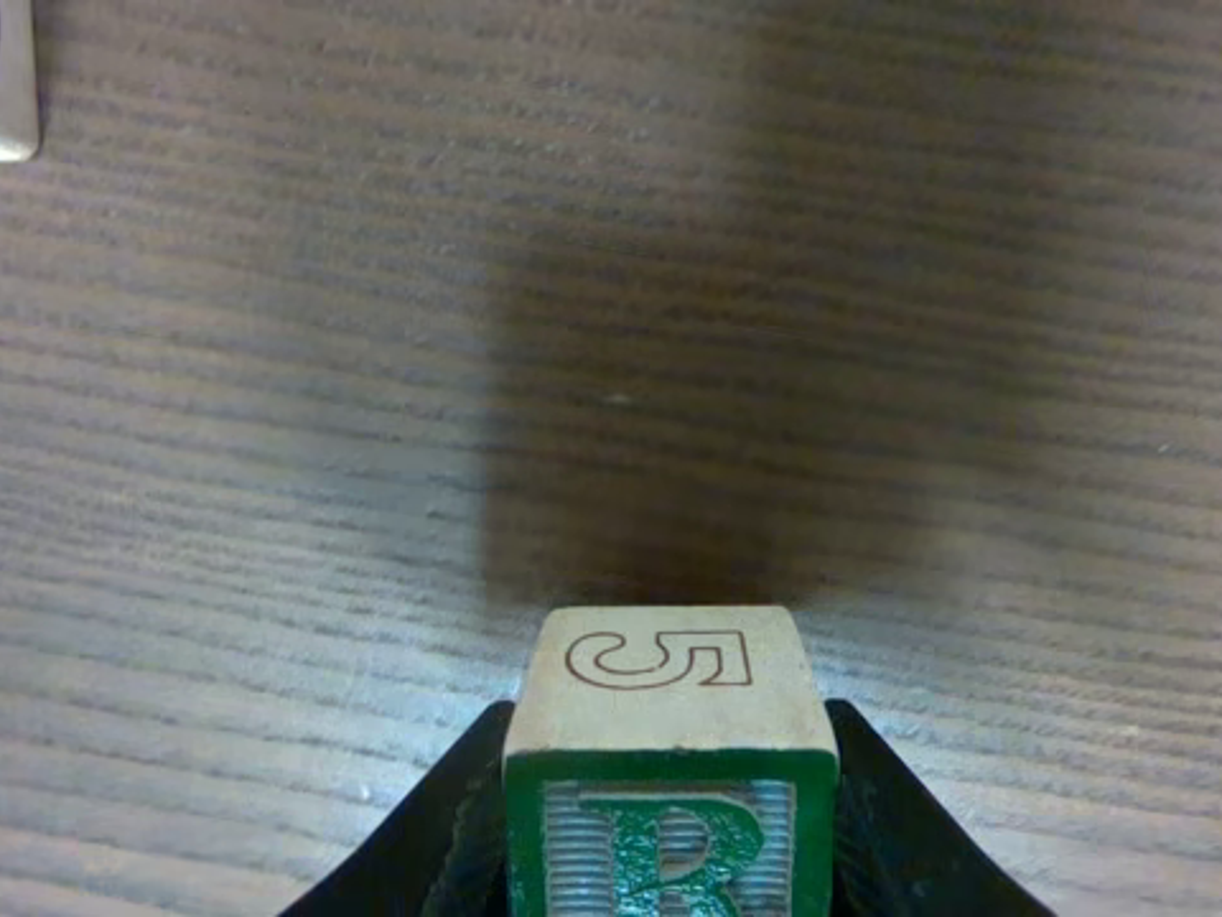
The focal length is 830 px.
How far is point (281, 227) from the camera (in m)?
0.108
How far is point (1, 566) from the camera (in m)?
0.116
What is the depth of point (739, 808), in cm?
7.4
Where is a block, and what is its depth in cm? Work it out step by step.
Position in the image: (668, 752)
Endpoints: (505, 761), (836, 761)
Span in pixels = 836 - 505 = 331 px
Physical span ~ 2.9 cm
Distance = focal length * physical span / span in pixels = 830 * 2.9 / 331 = 7.3 cm
